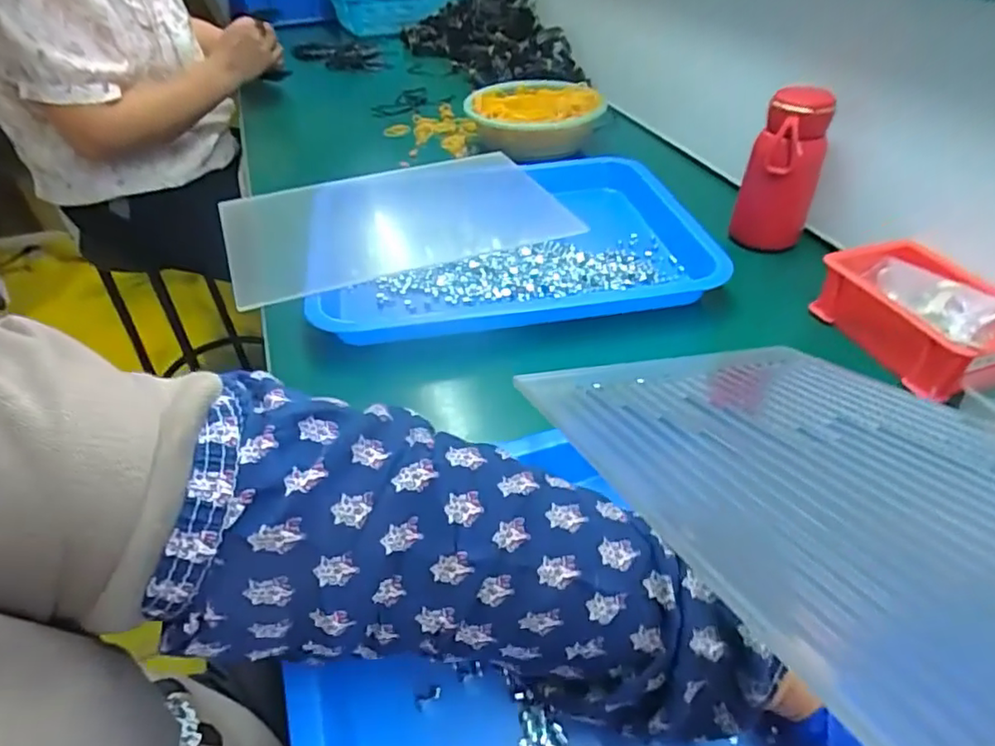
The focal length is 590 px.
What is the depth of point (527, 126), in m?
0.793
